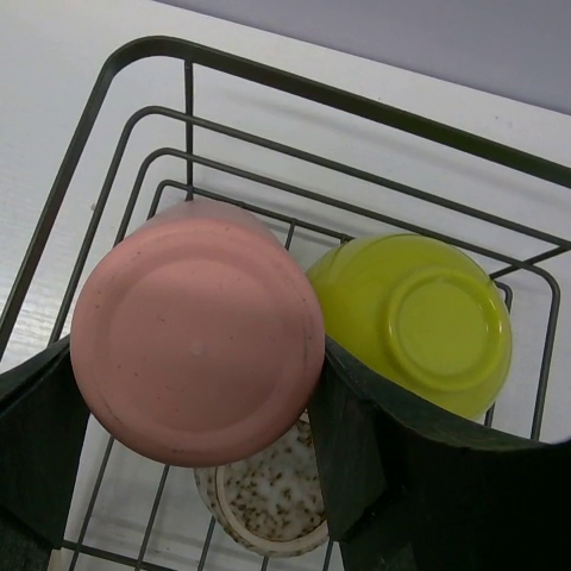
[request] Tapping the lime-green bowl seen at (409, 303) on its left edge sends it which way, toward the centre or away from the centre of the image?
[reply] away from the centre
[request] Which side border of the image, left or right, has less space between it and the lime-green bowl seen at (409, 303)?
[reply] right
